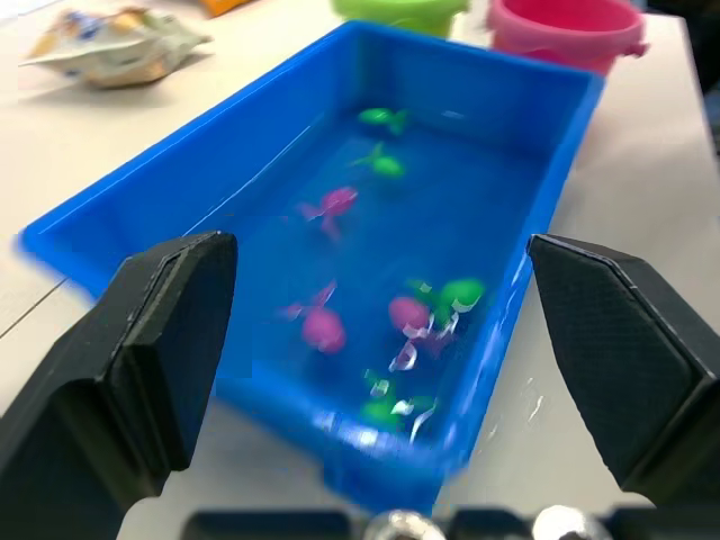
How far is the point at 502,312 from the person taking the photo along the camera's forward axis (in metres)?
0.165

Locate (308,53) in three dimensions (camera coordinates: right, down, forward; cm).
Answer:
(-3.4, -14.7, 30.3)

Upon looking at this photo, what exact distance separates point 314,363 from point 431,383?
0.181 feet

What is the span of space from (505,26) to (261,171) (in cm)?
21.1

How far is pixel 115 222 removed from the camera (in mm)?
207

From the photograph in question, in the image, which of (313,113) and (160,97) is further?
(160,97)

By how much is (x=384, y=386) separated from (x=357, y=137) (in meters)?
0.216

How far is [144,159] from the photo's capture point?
0.710ft

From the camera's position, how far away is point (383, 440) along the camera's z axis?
13.0 cm

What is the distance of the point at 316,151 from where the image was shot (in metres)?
0.324

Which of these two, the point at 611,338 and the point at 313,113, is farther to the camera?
the point at 313,113

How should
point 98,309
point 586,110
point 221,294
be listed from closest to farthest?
point 98,309 → point 221,294 → point 586,110

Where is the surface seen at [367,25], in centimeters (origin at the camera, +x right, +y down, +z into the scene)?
(0.7, -18.6, 33.8)

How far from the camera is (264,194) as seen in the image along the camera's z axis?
0.943 ft

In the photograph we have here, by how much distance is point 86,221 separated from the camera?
195mm

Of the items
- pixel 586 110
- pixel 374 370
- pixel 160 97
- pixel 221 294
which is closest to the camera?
pixel 221 294

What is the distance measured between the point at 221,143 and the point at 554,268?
21.4 centimetres

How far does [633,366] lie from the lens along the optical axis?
0.065m

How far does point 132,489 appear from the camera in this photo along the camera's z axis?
0.063m

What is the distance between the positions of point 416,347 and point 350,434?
0.292 feet

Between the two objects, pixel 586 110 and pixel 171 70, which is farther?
pixel 171 70

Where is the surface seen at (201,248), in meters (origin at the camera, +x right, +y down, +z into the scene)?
(-0.027, -0.003, 0.077)

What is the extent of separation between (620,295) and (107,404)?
0.075m
